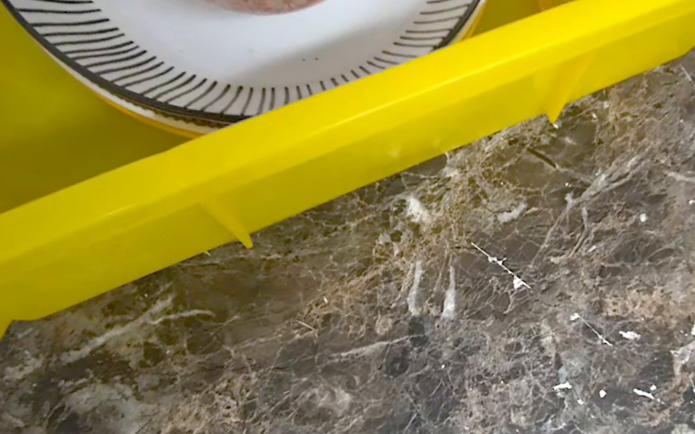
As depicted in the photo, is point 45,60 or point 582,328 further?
point 45,60

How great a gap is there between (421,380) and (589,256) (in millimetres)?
99

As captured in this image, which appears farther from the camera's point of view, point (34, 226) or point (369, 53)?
point (369, 53)

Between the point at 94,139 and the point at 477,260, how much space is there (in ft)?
0.576

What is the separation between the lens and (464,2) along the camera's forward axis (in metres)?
0.219

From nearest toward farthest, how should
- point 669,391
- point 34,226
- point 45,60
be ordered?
point 34,226, point 669,391, point 45,60

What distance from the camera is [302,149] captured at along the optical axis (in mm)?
173

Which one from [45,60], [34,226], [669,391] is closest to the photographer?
[34,226]

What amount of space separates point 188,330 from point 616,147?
219mm

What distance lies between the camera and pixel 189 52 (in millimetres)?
247

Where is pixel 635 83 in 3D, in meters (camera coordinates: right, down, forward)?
(0.151, -0.067, 0.269)

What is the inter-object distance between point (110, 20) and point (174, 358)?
0.422 ft

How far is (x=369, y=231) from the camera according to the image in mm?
263

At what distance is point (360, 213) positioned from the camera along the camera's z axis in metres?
0.265

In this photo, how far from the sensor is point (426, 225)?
0.261 meters

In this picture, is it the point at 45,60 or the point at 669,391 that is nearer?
the point at 669,391

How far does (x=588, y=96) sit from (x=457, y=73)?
136 mm

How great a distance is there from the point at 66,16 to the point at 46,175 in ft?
0.226

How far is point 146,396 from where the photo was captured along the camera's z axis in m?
0.254

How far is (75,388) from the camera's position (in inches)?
10.12

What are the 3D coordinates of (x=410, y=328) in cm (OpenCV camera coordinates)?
(3.0, 4.8, 25.0)

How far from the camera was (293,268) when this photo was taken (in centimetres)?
26.1

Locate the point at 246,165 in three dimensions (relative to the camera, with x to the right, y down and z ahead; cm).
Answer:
(-2.6, -1.3, 16.9)
